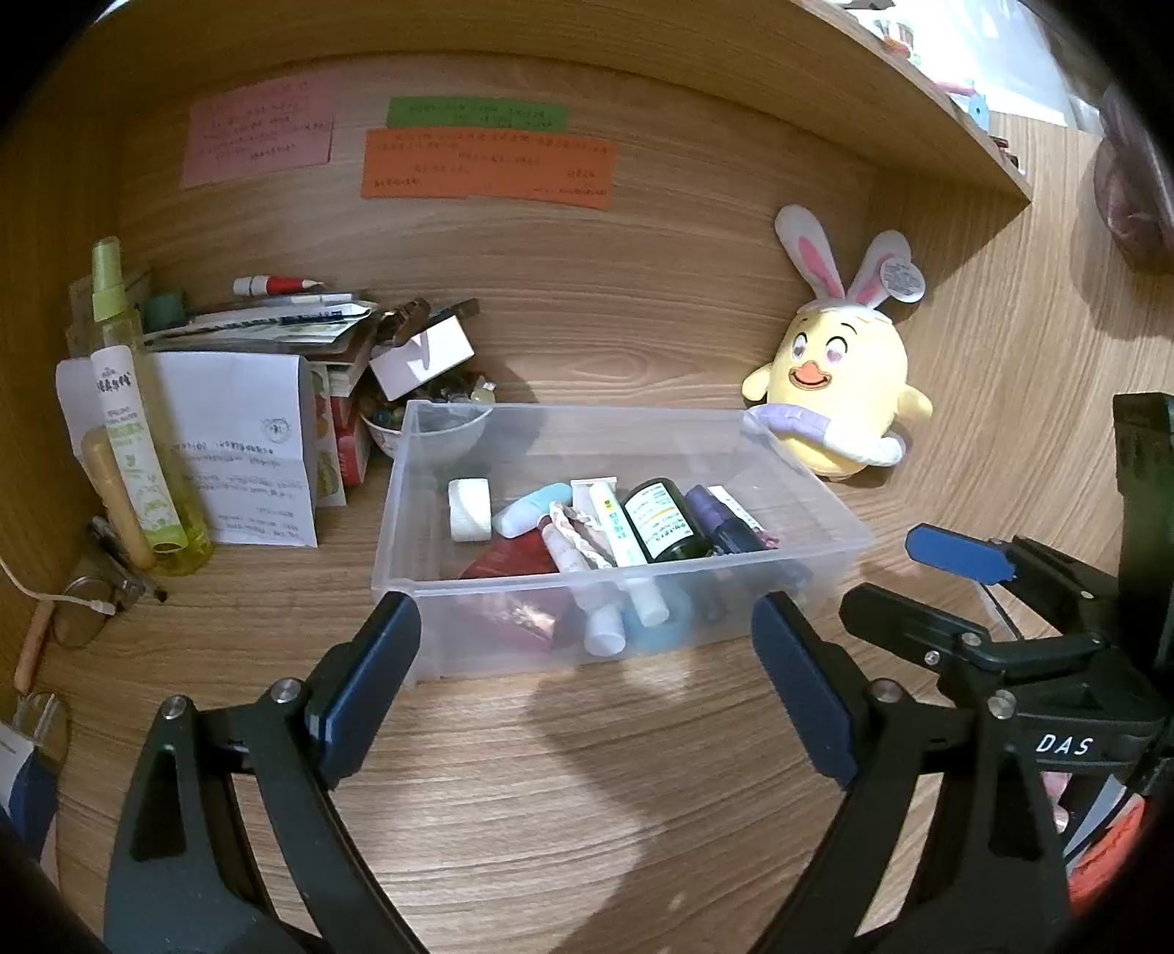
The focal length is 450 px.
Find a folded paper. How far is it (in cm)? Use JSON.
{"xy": [243, 448], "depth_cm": 21.5}
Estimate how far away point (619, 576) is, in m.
0.181
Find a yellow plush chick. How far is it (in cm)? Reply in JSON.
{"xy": [837, 390], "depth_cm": 35.7}
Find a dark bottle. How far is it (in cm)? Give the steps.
Location: (665, 522)
Edge pixels: (638, 540), (690, 512)
Span in pixels = sqrt((690 - 638)^2 + (540 - 512)^2) = 59 px
Actual span: about 3.5 cm
Depth = focal length * actual span / span in pixels = 450 * 3.5 / 59 = 26.7 cm
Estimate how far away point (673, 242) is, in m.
0.376
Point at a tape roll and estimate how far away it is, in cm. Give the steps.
Location: (470, 509)
Edge pixels: (468, 479), (471, 542)
Span in pixels = sqrt((471 - 468)^2 + (542 - 479)^2) = 63 px
Actual span: about 3.8 cm
Depth = focal length * actual span / span in pixels = 450 * 3.8 / 63 = 27.1 cm
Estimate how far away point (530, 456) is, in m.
0.322
